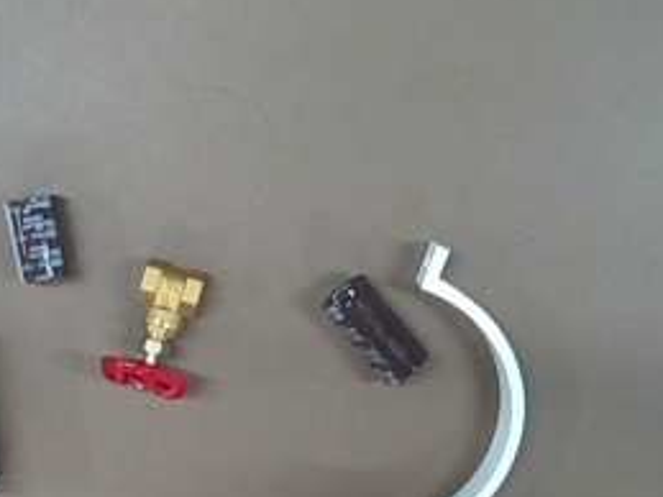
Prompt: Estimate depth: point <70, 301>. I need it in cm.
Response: 57 cm.

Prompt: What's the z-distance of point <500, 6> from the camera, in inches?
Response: 23 in.

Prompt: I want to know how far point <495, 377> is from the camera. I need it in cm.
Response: 60 cm.

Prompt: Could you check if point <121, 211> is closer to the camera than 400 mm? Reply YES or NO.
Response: NO.

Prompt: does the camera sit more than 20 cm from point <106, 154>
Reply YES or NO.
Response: YES.

